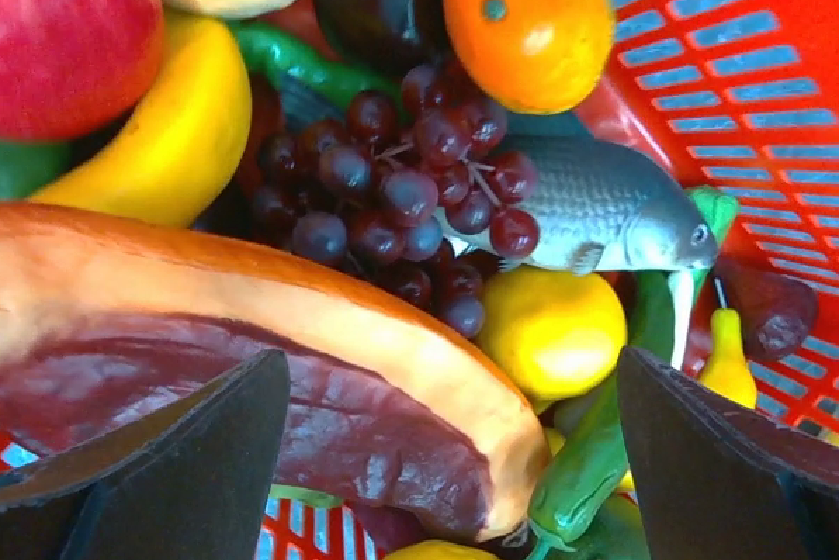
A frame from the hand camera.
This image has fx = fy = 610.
In this wrist-cam shot, is the lemon located at (554, 331) on the left or the right side of the fingers? Answer: right
How far forward is the apple located at (7, 35), measured from the fingertips along where the gripper points (millimeters)? No need to be exact. Leave out the unit. Answer: 68
does the smooth orange fruit fall within 200 mm of gripper tips Answer: yes
What lateral offset do the fingertips have to make up to be aligned with the apple located at (7, 35) (millimeters)? No need to be exact. Answer: 113 to the left
How far is the fish located at (616, 214) from where the picture was taken (millimeters)? No need to be exact. Leave out the unit. Answer: 267
Is the fish located at (616, 214) left or right of the robot hand? Answer: right
